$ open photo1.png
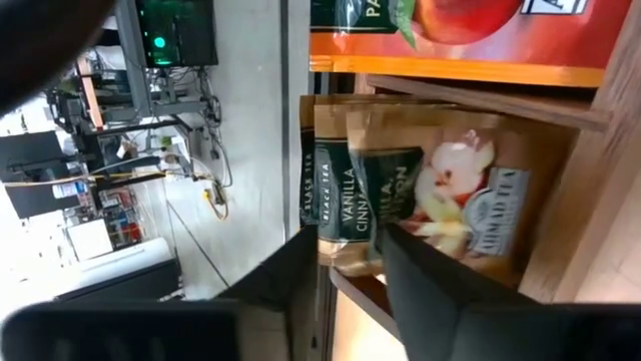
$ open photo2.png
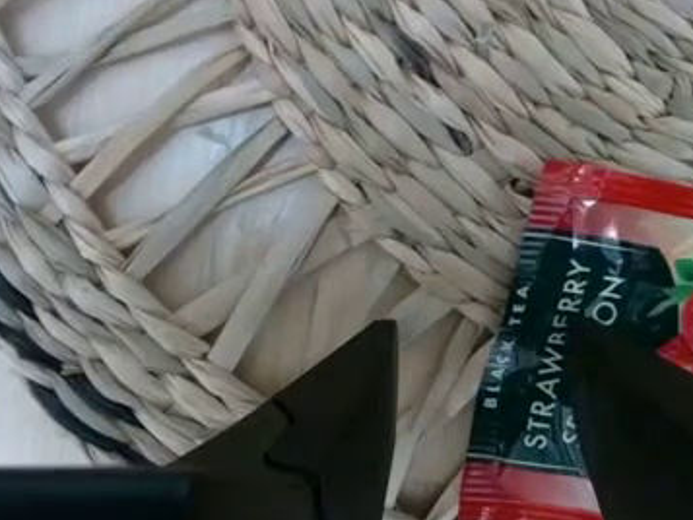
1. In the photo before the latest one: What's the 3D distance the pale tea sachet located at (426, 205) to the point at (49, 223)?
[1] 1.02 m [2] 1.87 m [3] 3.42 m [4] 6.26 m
4
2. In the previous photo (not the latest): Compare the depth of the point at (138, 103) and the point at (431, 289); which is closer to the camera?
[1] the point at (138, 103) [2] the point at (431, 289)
2
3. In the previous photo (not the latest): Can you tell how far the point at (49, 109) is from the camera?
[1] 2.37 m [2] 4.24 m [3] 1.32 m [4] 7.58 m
1
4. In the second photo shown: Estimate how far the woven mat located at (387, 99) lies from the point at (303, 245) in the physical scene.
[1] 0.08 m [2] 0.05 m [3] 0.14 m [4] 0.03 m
4
